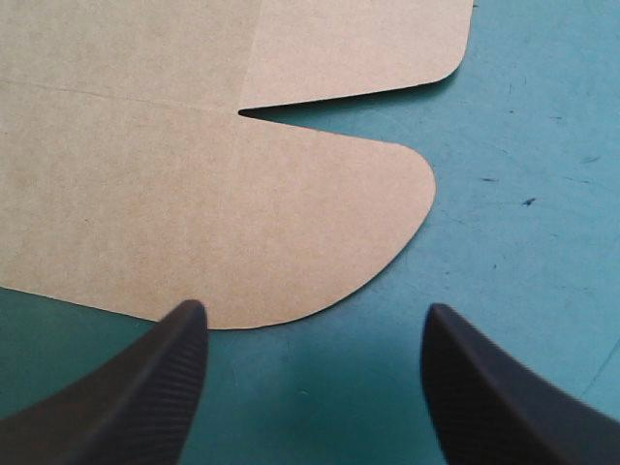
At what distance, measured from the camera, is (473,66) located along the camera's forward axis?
22.5 centimetres

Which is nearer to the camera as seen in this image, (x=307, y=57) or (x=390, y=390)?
(x=390, y=390)

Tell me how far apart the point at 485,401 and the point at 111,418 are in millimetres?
61

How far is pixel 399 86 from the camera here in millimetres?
225

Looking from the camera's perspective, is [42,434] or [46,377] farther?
[46,377]

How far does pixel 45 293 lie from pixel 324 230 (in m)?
0.130

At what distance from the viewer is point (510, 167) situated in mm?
210

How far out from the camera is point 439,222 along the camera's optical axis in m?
0.207

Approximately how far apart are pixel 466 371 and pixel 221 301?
0.442ft

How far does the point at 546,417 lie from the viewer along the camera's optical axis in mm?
73

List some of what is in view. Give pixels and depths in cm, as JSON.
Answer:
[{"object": "box", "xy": [195, 194], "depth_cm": 22.3}]

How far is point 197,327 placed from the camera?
0.111m

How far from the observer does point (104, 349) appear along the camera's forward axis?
0.209 metres

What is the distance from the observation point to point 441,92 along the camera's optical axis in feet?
0.732

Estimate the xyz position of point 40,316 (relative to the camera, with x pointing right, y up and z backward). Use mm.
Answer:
(-120, -48, -217)

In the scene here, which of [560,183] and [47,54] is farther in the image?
[47,54]

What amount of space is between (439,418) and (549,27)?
195mm

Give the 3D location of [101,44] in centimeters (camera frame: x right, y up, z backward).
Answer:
(-10.8, 8.7, -25.2)
